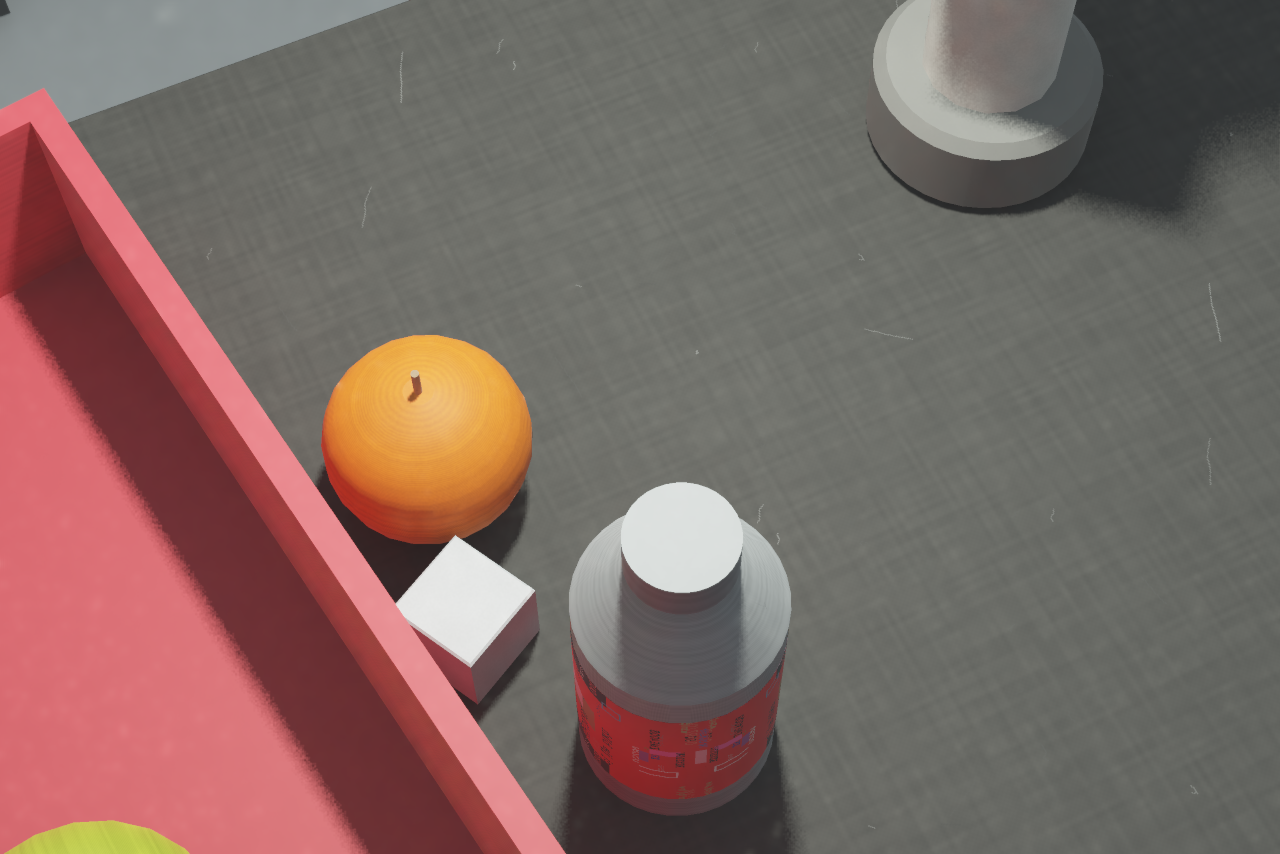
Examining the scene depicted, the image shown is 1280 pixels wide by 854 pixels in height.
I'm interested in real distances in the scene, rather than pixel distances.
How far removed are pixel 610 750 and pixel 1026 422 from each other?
0.184 meters

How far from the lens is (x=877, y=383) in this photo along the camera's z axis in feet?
2.222

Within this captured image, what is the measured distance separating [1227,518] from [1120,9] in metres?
0.205

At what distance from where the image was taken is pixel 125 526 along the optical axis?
2.133ft

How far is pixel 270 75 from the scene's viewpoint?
2.425 feet

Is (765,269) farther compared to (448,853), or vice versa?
(765,269)

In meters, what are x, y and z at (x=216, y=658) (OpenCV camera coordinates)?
(-0.127, 0.070, 0.629)

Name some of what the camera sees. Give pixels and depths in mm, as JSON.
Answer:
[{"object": "block", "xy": [470, 617], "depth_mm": 605}]

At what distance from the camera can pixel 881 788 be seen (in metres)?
0.611

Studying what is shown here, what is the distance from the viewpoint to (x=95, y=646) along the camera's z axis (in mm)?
631

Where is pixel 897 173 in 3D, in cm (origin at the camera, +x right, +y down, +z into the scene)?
(8.8, -8.6, 71.1)

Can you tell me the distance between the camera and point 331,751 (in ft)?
2.015

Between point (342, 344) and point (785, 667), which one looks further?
point (342, 344)

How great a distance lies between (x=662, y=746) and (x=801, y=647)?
88 mm

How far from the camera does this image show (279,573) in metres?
0.642

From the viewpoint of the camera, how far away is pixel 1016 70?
0.668 metres

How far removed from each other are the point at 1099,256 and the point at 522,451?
214 mm
